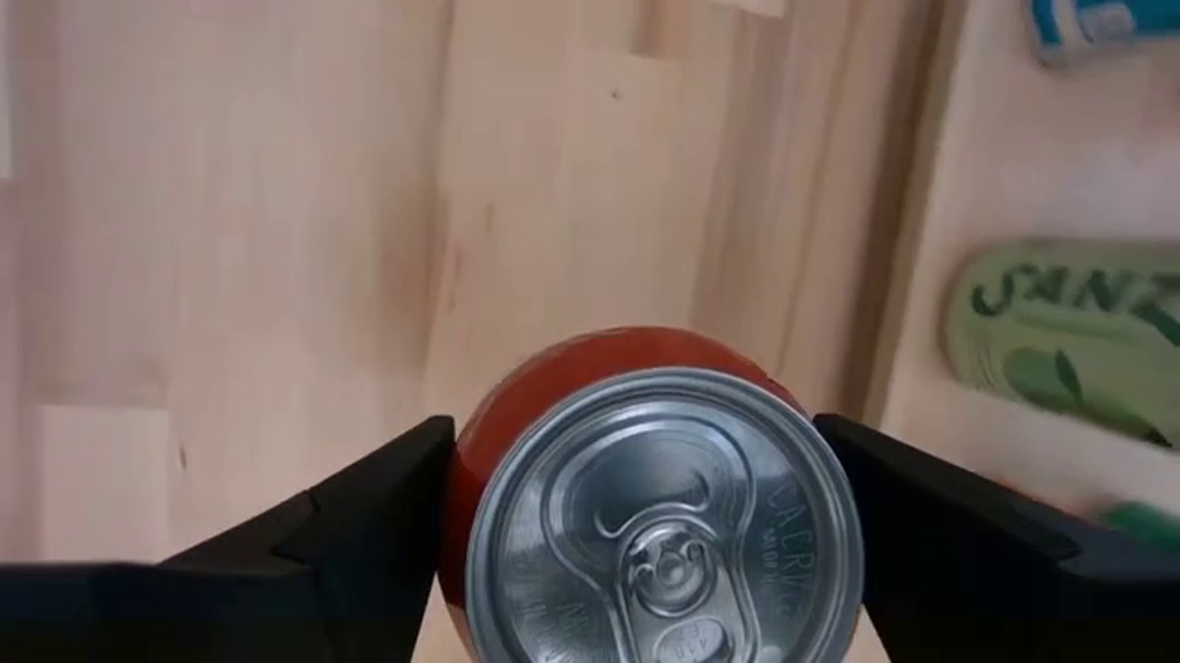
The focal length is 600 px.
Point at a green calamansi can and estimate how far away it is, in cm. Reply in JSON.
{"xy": [1062, 315], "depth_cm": 19.3}
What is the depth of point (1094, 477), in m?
0.281
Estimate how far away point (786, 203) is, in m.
0.267
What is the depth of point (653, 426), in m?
0.079
